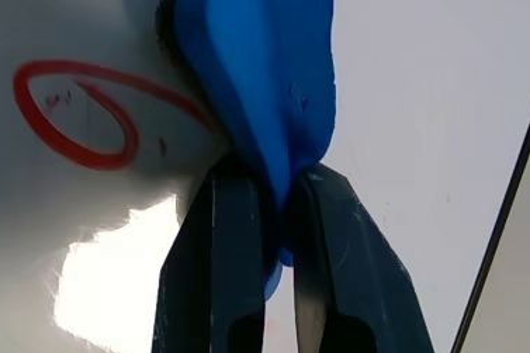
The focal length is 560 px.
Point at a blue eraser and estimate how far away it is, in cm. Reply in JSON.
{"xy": [270, 49], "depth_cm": 10.8}
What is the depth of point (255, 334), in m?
0.082
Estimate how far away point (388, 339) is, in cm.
7.7
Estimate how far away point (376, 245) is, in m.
0.094
